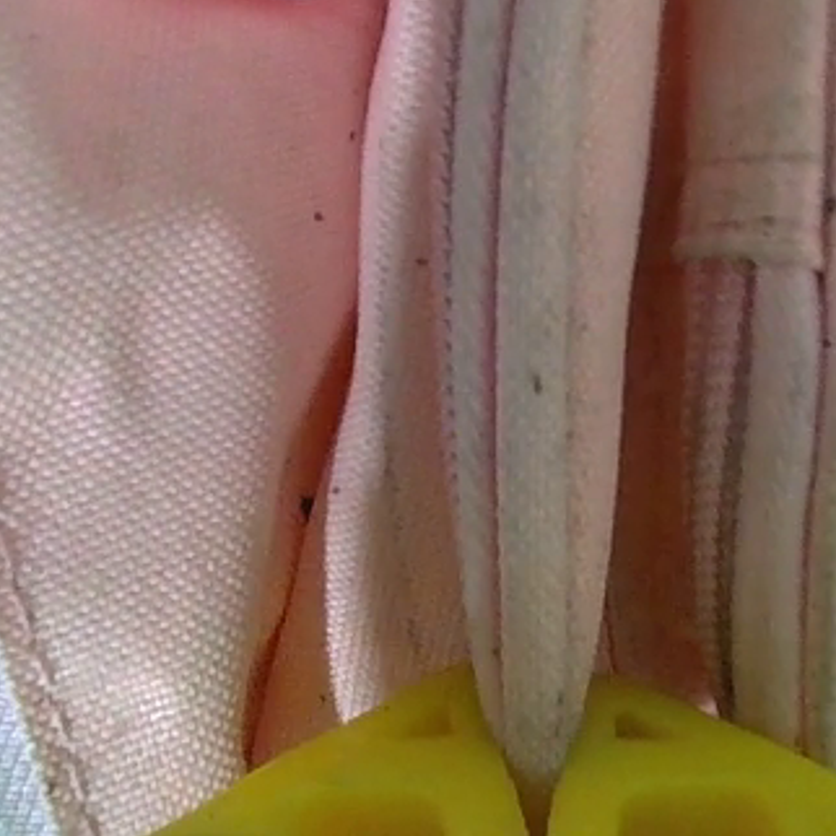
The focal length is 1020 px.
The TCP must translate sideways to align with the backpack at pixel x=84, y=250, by four centimetres to the left.
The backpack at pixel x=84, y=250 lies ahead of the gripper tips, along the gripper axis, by one centimetre.
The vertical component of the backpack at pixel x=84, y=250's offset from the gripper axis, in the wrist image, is four centimetres up.
